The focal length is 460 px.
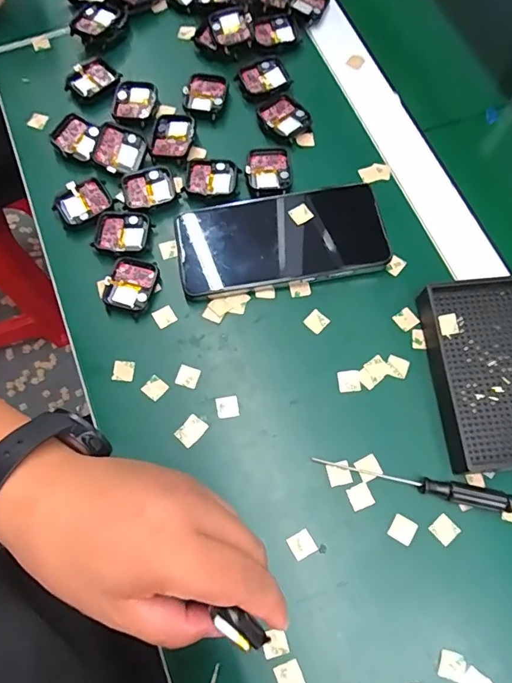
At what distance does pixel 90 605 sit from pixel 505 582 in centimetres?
25.7

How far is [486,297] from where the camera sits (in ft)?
1.161

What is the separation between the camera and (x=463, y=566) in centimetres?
29.6

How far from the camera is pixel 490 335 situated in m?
0.344

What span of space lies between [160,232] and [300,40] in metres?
0.243

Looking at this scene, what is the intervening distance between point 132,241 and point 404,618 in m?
0.337

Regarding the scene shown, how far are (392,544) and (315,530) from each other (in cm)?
5.1

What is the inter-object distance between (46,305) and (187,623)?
2.983 feet

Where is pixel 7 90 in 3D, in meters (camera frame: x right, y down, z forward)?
(-0.240, -0.239, 0.462)

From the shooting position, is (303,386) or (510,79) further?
(510,79)

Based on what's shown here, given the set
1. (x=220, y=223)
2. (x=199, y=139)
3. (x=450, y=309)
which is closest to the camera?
(x=450, y=309)

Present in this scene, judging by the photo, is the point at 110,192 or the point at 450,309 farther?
the point at 110,192

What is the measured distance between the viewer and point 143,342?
0.357 m

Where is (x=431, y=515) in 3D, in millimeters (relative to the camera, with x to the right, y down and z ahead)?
(118, 118, 308)

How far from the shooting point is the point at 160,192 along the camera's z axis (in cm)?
40.0

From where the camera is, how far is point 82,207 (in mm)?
396

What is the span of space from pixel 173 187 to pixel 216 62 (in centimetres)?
14.3

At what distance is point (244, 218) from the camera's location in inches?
15.28

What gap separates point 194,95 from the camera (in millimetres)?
438

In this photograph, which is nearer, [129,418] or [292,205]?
[129,418]

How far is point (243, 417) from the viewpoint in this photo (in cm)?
33.5

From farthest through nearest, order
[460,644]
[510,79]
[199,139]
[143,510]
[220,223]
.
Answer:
[510,79] > [199,139] > [220,223] > [460,644] > [143,510]

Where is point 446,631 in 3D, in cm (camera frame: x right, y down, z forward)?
(12.0, 18.3, 28.1)
